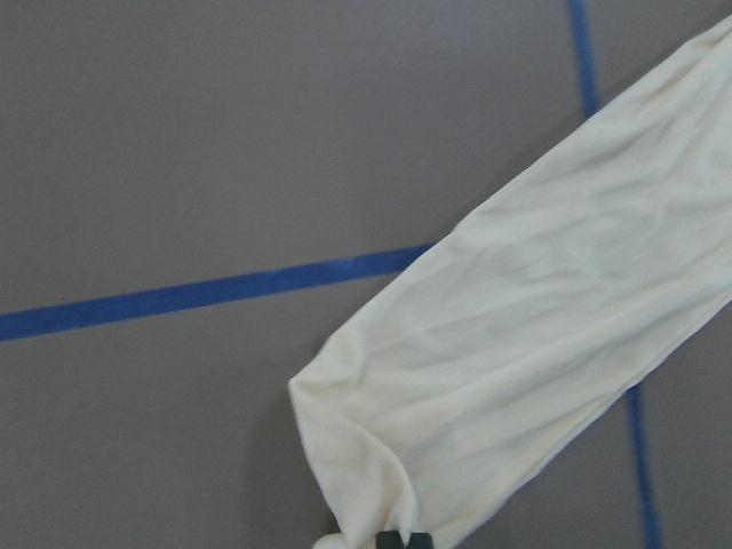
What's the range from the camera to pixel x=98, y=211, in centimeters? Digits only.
20.4
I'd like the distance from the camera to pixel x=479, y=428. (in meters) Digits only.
0.233
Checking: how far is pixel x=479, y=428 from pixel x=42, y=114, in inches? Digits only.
8.6
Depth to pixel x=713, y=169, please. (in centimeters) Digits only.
27.6
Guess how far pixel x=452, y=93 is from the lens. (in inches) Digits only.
9.7
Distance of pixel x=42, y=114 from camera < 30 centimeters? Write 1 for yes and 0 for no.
1
